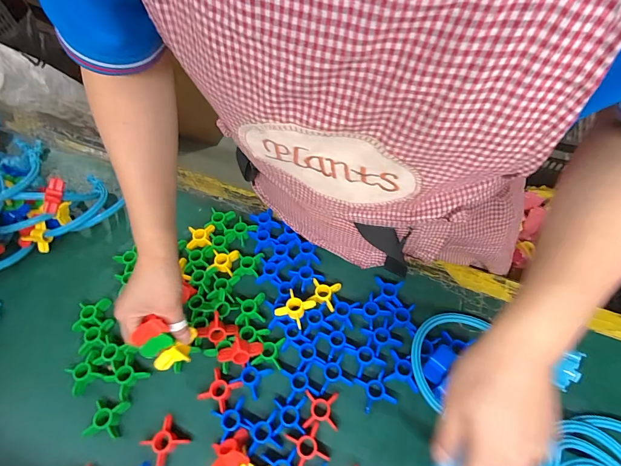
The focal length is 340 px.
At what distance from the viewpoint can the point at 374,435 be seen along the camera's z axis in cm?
40.6

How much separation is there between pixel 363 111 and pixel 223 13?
83mm

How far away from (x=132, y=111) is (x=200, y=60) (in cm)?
17.2

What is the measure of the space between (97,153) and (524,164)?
764 millimetres

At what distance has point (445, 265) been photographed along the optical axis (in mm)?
512

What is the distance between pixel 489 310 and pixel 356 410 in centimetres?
23.2

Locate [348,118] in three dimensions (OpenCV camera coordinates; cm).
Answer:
(2.1, -6.3, 18.5)

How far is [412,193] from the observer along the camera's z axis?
24.4 cm

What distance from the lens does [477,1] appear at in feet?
0.420

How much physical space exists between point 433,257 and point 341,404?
215 mm

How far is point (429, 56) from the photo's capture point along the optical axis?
147 mm

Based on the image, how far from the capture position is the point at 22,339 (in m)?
0.474

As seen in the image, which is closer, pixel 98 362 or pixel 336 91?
pixel 336 91

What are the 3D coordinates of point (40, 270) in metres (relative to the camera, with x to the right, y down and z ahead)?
(-0.434, 0.060, 0.543)

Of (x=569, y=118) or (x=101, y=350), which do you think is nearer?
(x=569, y=118)

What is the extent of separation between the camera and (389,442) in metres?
0.401

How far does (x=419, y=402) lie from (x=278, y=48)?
421mm

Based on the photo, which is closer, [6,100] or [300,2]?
[300,2]

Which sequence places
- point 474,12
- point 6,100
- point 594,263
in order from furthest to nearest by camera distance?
point 6,100
point 594,263
point 474,12

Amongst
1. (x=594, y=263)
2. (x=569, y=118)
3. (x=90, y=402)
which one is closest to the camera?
(x=569, y=118)

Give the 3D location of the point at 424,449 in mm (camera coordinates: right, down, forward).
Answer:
(132, 252, 393)

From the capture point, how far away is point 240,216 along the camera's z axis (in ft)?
1.868

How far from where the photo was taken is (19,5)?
1.673 metres
